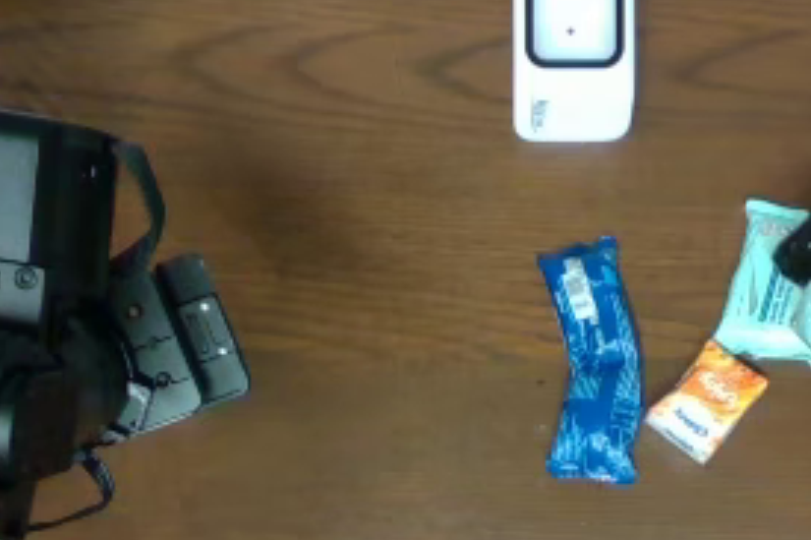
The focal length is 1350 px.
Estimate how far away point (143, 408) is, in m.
0.578
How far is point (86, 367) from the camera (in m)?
0.500
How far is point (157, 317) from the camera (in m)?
0.574
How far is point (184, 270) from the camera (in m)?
0.599
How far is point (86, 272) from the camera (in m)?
0.479
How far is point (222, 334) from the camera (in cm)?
59.7
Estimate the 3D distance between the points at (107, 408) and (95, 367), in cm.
2.6
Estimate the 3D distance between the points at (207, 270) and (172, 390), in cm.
5.9
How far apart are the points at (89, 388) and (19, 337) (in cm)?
8.5
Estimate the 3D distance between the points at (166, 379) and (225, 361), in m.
0.031
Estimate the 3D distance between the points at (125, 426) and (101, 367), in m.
0.061
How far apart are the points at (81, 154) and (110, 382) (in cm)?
10.1
